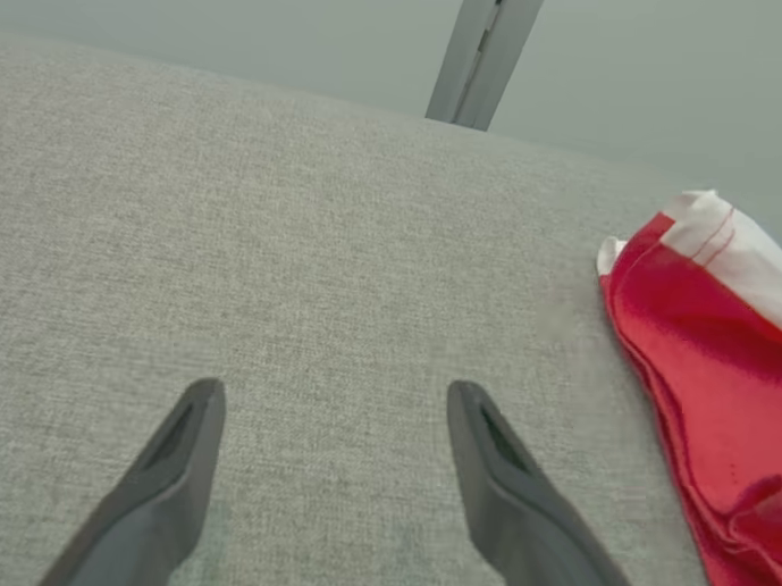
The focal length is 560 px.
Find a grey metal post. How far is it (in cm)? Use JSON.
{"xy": [485, 47], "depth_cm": 55.6}
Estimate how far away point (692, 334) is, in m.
0.189
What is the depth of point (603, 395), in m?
0.176
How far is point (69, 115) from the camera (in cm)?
23.1
